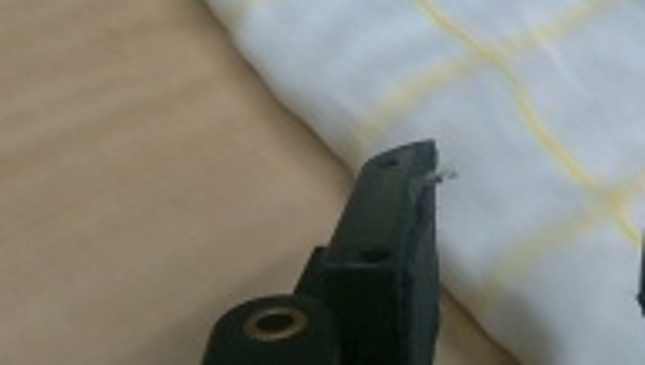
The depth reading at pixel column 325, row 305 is 0.077 m.
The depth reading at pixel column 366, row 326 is 0.077 m.
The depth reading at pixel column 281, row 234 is 0.158 m.
